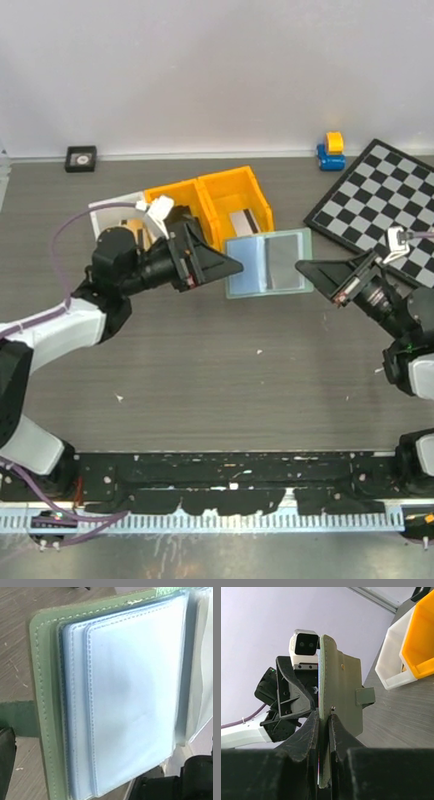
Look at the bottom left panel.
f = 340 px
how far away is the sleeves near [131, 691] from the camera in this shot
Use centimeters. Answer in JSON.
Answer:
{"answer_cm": 14.8}
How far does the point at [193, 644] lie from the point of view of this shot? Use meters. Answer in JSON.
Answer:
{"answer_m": 0.169}
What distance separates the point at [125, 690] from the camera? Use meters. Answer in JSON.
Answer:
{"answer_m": 0.145}
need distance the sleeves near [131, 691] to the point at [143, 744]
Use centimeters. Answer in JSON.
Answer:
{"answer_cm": 3.5}
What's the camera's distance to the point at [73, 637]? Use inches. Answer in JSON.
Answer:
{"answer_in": 4.6}
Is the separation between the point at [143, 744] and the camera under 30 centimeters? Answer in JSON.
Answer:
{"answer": true}
